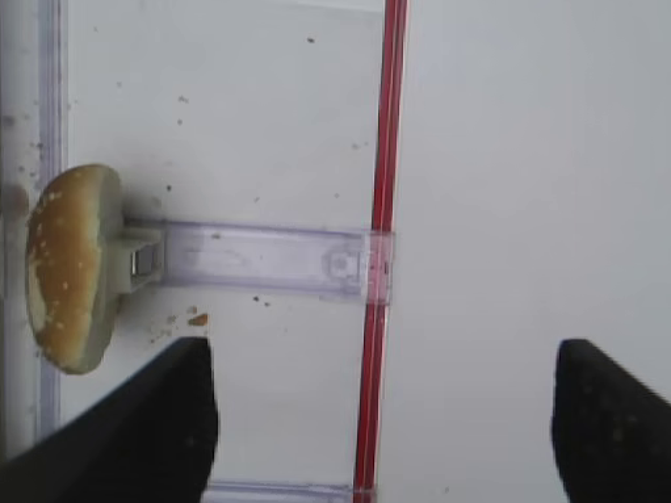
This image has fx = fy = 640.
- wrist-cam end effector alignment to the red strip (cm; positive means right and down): 0.7, -2.3
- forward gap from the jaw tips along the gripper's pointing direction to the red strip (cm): 22.1
